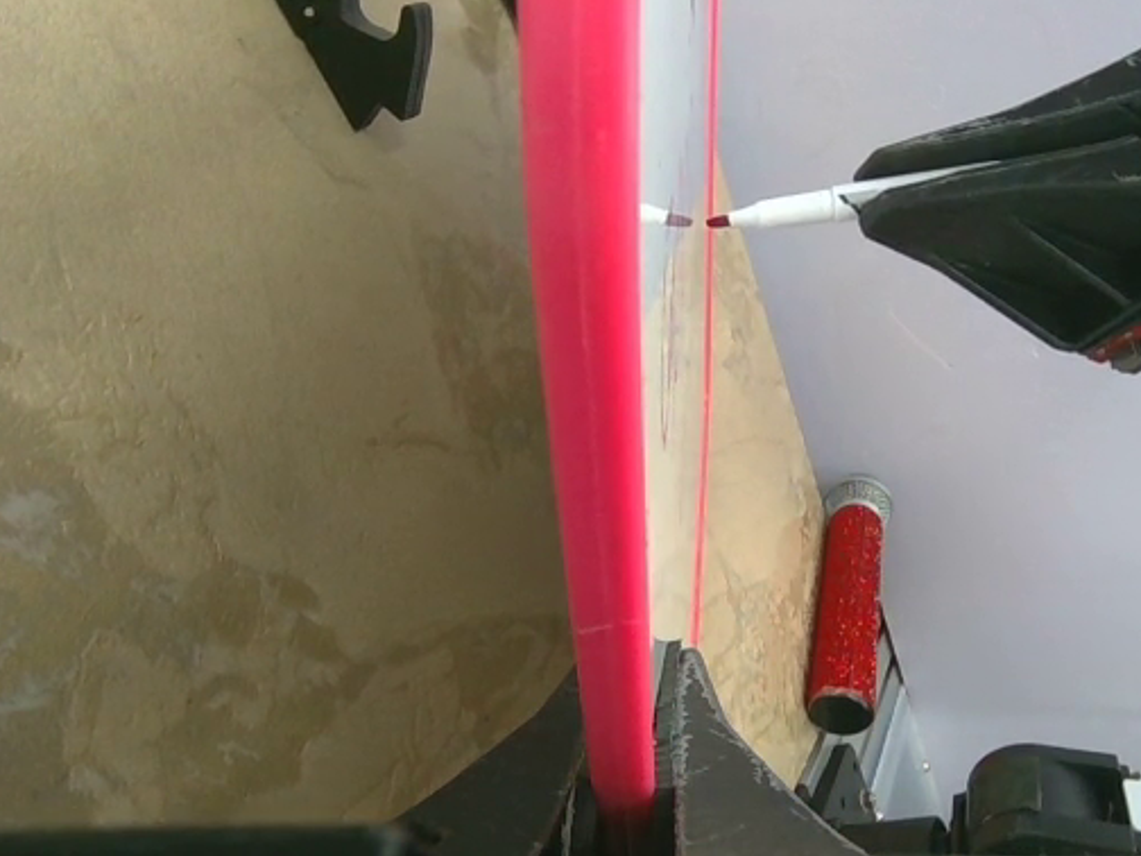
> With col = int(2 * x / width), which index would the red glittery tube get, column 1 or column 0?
column 1
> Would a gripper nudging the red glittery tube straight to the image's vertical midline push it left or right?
left
